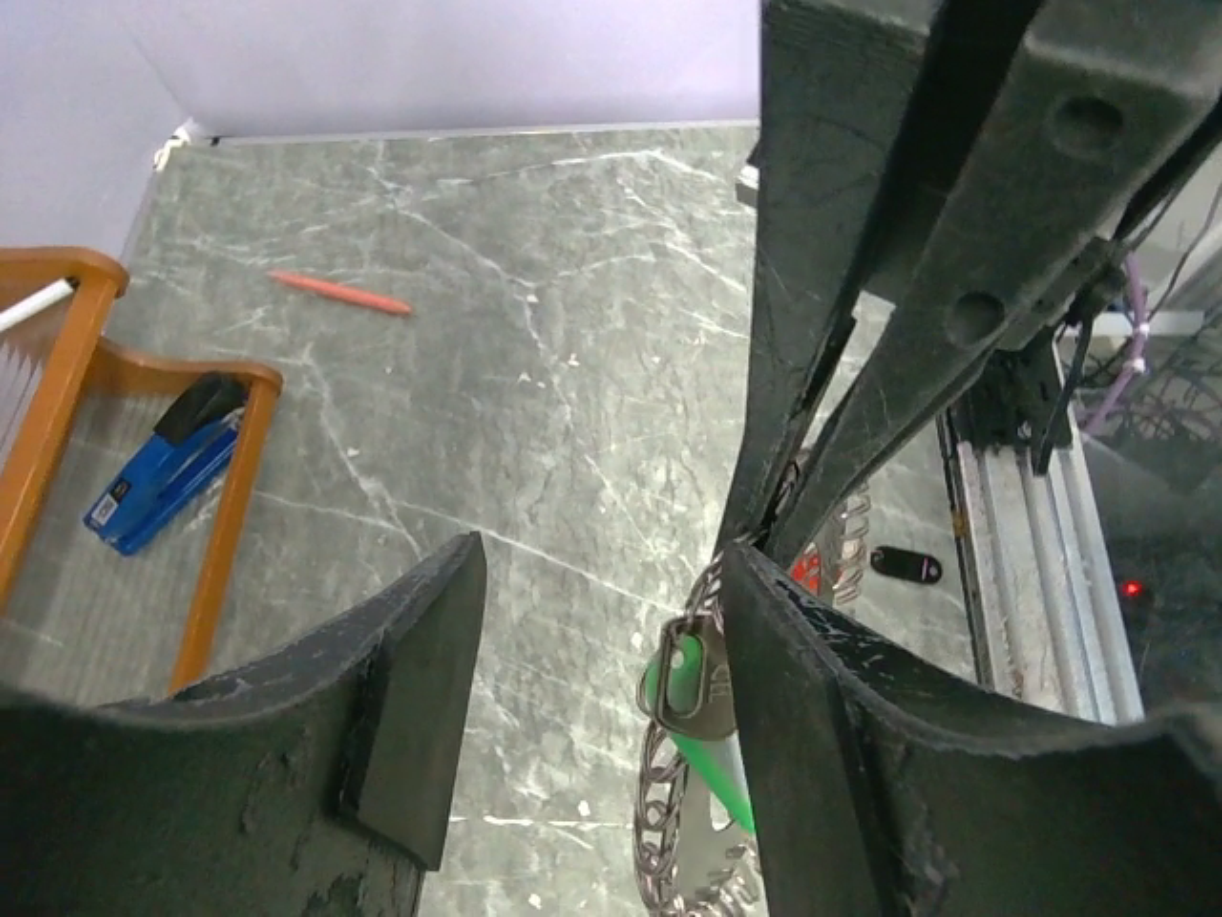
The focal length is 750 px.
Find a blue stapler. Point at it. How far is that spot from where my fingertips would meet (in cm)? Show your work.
Where the fingertips would meet: at (615, 558), depth ~ 14.9 cm
Blue stapler: at (188, 449), depth ~ 55.7 cm
Forward = object depth - fingertip depth = 55.7 - 14.9 = 40.8 cm
Right of the fingertips ~ -31.7 cm
Down from the fingertips ~ -2.9 cm
Total distance = sqrt(forward**2 + right**2 + down**2) = sqrt(40.8**2 + (-31.7)**2 + (-2.9)**2) = 51.7 cm
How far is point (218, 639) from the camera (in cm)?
53.6
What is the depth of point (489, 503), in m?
0.564
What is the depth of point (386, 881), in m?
0.089
